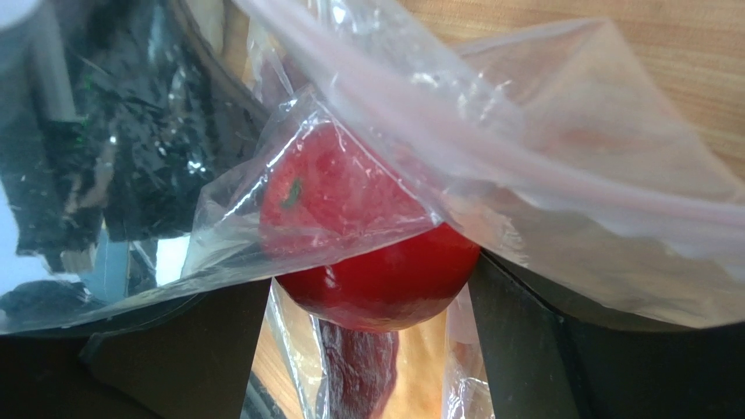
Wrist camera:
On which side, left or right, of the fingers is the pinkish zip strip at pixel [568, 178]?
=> right
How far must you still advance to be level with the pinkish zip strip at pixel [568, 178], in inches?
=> 0.9 in
